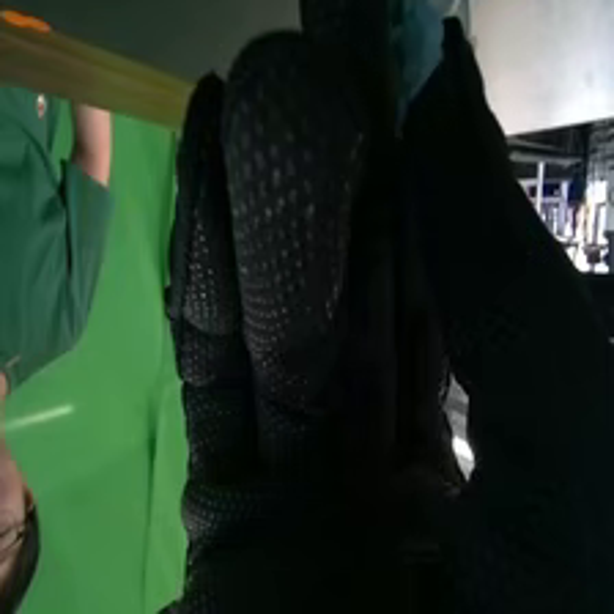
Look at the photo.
1. Checking: how far is the surface at (42, 374) from my camera right now? Answer in a sentence.
The distance from the camera to the surface at (42, 374) comes out to 1.049 m.
2. Checking: how far is the surface at (83, 269) from my camera right now? Answer in a sentence.
The distance from the camera to the surface at (83, 269) comes out to 0.777 m.
3. Checking: how far is the surface at (132, 461) from my camera right now? Answer in a sentence.
The distance from the camera to the surface at (132, 461) comes out to 1.306 m.
4. Checking: how far is the surface at (102, 456) from my camera right now? Answer in a sentence.
The distance from the camera to the surface at (102, 456) comes out to 1.218 m.
